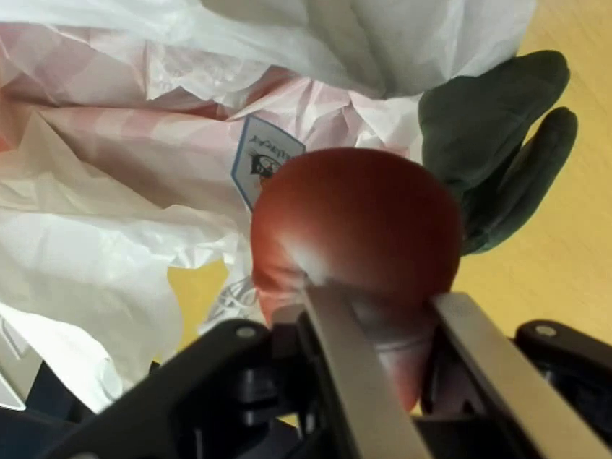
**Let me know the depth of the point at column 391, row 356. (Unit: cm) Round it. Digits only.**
13

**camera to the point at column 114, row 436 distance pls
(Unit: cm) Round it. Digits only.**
8

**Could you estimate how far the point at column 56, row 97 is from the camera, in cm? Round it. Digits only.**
34

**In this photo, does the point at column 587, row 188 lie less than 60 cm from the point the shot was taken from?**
yes

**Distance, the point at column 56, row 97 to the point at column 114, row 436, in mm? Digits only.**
312

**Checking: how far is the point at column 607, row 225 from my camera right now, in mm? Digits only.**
411

